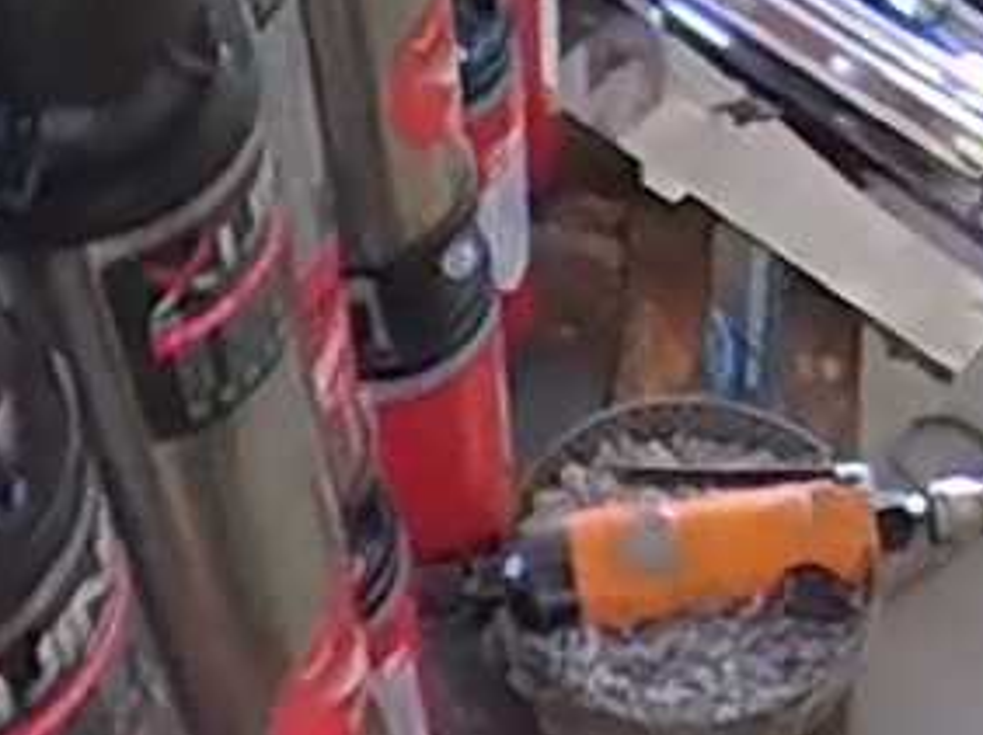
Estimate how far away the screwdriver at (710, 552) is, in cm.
75.4
